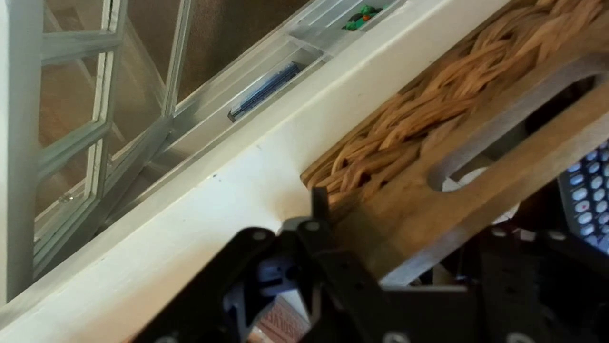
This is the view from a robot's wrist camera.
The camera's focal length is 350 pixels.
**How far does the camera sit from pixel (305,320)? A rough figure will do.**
0.28 meters.

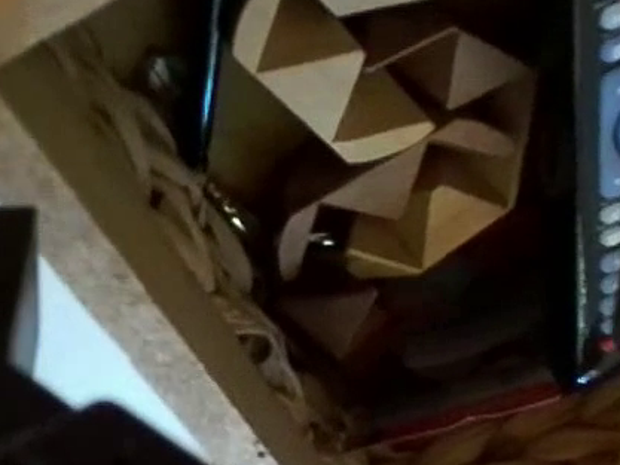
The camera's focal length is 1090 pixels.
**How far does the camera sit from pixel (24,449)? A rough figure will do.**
0.09 meters.

